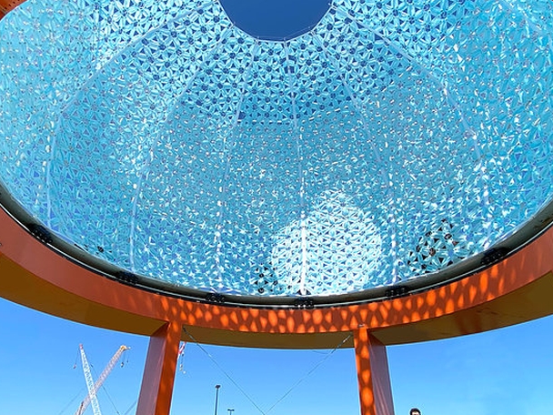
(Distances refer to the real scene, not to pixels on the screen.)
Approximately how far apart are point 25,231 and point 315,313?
702cm

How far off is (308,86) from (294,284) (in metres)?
5.10

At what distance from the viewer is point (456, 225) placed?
10267 mm

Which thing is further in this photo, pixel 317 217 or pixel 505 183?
pixel 317 217

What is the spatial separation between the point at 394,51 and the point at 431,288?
5.50 meters

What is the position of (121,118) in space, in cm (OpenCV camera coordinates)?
(-363, -205, 1038)

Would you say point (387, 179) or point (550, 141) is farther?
point (387, 179)

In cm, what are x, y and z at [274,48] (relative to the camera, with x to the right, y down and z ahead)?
(-7, -384, 1110)

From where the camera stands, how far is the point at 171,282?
11135 mm

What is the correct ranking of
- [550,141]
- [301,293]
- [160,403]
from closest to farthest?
[550,141], [160,403], [301,293]

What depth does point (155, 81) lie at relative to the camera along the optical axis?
34.9 ft

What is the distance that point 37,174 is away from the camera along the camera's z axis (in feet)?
28.7

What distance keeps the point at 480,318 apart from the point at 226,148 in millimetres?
7315

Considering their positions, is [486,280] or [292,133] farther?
[292,133]

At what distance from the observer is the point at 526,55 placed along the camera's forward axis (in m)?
8.41

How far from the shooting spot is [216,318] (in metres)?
11.3

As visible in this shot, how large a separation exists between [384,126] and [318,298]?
15.3ft

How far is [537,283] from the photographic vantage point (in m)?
8.30

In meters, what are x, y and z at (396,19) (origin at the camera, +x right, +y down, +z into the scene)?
(2.58, -4.06, 10.07)

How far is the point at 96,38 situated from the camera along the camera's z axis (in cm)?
926

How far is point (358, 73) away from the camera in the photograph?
11.0 metres

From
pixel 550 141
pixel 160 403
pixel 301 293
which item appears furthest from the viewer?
pixel 301 293

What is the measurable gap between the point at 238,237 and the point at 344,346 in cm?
419
